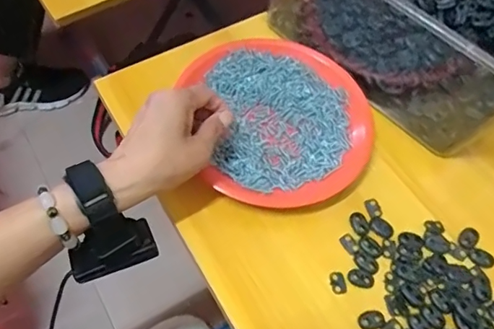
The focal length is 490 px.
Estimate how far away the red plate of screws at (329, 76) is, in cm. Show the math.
Endpoints: (175, 87), (359, 87)
Physical span ≈ 18.6 cm
Apparent span = 359 - 175 = 184 px
Distance from the camera = focal length · physical span / apparent span = 490 · 18.6 / 184 = 49.5 cm
